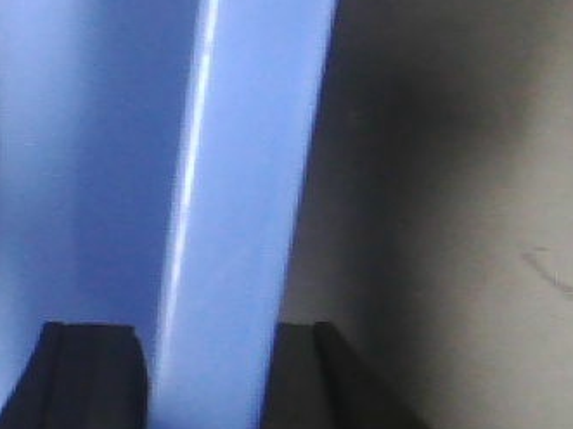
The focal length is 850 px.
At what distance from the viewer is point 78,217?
5.32 inches

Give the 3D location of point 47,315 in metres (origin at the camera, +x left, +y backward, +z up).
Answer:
(0.039, -0.138, -0.017)

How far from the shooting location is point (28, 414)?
3.39 inches

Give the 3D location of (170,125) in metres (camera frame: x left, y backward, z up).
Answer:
(0.018, -0.131, 0.014)

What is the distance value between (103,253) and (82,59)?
0.104ft

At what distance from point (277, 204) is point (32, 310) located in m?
0.062

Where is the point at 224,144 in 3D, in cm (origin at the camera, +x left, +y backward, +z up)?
(0.6, -8.9, 0.7)

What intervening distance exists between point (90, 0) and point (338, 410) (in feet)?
0.237

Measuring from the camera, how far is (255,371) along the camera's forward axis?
9.3 cm

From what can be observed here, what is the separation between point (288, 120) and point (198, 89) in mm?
10

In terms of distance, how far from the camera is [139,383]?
0.311 ft

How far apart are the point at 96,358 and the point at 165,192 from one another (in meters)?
0.043

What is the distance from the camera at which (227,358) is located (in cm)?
9.2

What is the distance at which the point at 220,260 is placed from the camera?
93 mm

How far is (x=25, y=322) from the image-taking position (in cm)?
13.8

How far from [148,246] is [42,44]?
0.036 m

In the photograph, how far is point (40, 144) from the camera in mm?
132

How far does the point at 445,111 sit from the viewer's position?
140 mm
